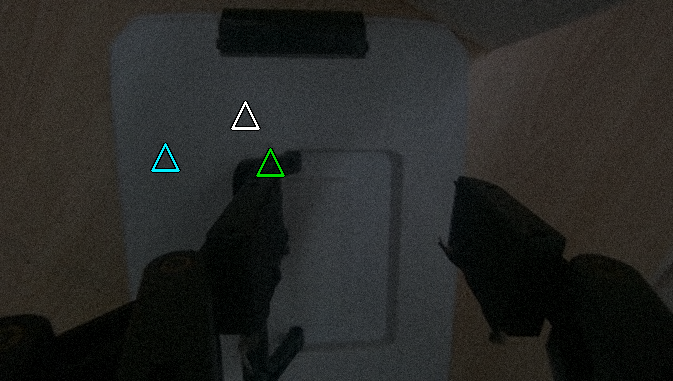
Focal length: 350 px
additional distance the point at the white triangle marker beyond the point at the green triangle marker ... 2.4cm
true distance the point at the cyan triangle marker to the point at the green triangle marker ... 6.2cm
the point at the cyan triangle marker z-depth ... 16.9cm
